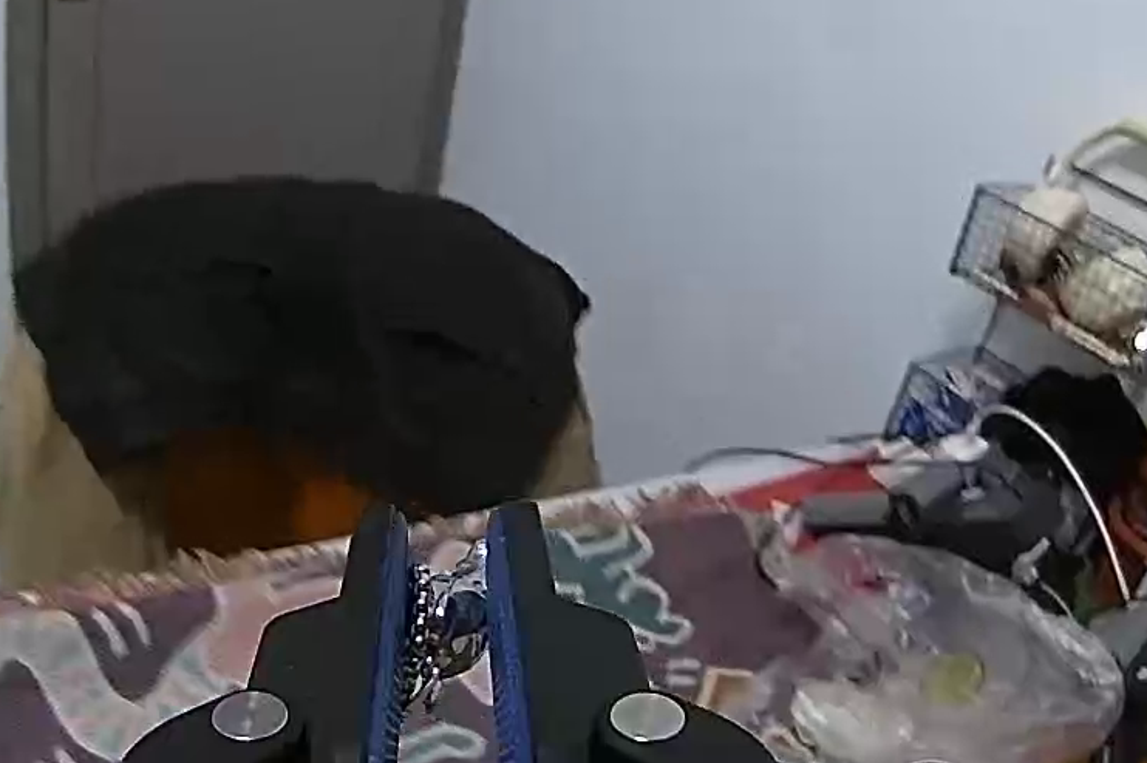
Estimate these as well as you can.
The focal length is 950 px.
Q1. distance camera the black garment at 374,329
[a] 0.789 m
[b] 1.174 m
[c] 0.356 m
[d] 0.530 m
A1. [a] 0.789 m

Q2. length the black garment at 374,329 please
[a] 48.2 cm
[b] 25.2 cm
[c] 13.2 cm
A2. [a] 48.2 cm

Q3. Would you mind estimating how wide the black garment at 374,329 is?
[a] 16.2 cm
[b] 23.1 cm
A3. [b] 23.1 cm

